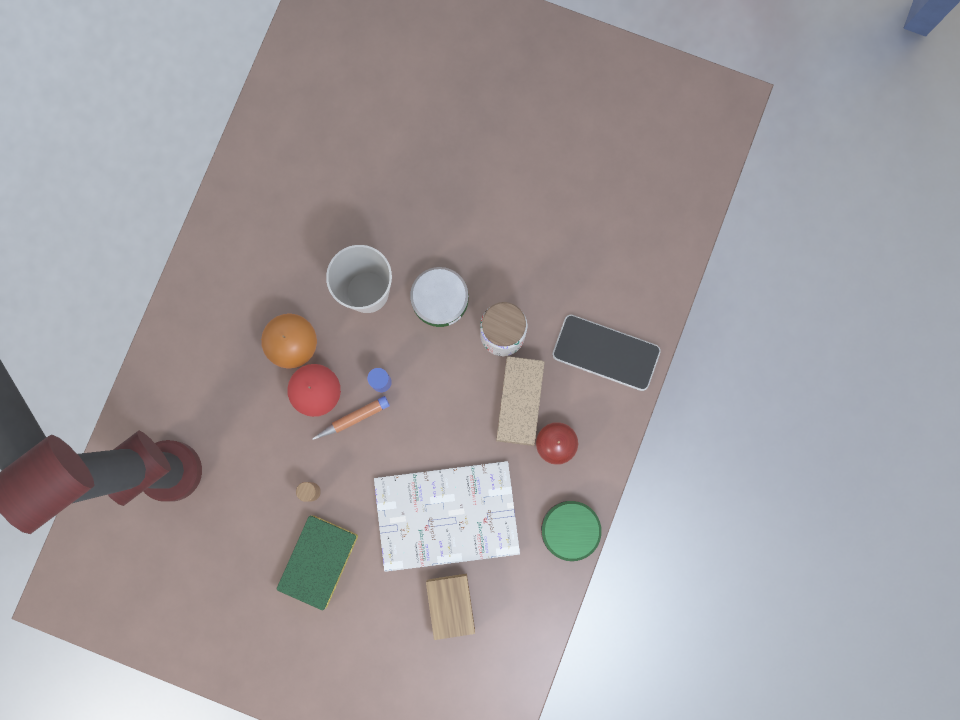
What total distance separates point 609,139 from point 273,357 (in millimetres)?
602

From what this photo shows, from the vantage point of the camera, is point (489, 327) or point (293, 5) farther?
point (293, 5)

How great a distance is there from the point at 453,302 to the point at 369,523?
0.34m

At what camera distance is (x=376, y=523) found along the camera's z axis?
154.4 centimetres

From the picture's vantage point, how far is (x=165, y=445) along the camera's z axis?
59.97 inches

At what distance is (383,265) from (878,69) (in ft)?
4.75

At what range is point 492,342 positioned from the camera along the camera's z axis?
1478 millimetres

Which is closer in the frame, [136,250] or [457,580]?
[457,580]

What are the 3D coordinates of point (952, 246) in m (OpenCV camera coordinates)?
(1.037, -0.249, 2.332)

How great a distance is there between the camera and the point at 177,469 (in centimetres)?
148.7

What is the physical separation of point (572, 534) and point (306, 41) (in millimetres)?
849

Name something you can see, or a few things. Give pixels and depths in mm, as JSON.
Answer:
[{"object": "cylinder", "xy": [379, 380], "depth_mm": 1516}, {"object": "jar", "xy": [503, 329], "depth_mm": 1475}]

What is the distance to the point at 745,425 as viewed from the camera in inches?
89.87

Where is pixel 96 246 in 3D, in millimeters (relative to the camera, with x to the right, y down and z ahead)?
(-842, -249, 2334)

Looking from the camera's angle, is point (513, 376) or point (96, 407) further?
point (96, 407)

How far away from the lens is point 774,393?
7.518 feet

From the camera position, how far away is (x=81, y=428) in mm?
2283

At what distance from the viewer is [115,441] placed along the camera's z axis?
1559 mm
